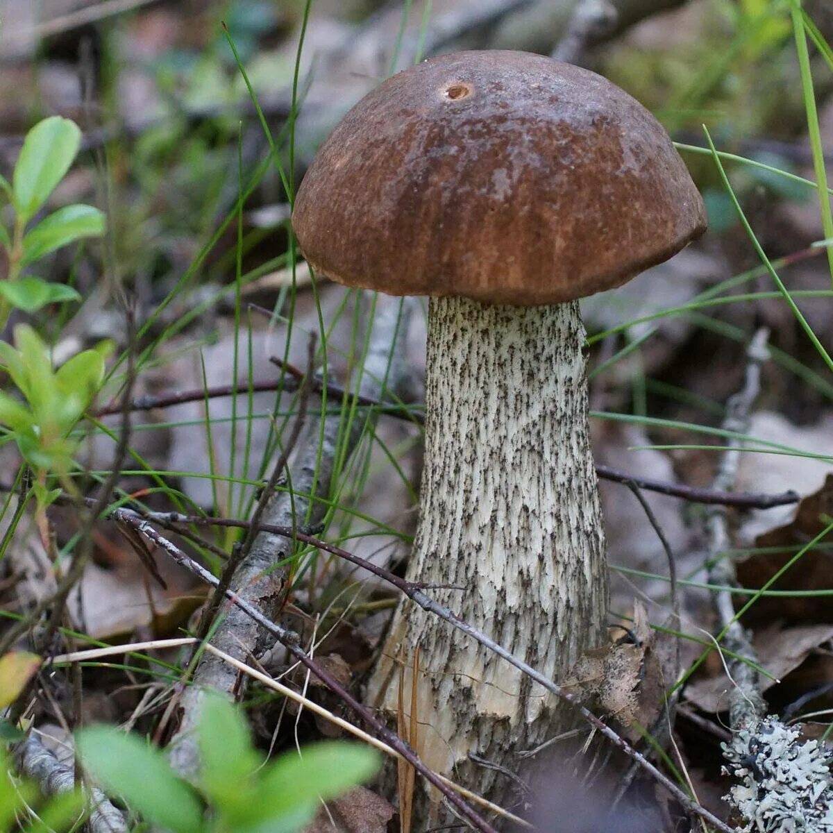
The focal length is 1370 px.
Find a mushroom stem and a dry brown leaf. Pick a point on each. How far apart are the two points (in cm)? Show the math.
Mushroom stem: pixel (501, 534), depth ≈ 26.4 cm
Dry brown leaf: pixel (627, 675), depth ≈ 26.6 cm
Difference in the image plane ≈ 3.7 cm
Depth difference = 26.6 − 26.4 = 0.2 cm
Distance = √(difference in the image plane² + depth difference²) = √(3.7² + 0.2²) = 3.7 cm
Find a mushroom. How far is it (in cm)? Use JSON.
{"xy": [496, 359], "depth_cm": 25.7}
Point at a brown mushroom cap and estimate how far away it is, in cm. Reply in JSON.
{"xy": [495, 183], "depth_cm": 22.9}
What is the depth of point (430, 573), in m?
0.272
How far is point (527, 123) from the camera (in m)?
0.233
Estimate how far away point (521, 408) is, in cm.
25.9
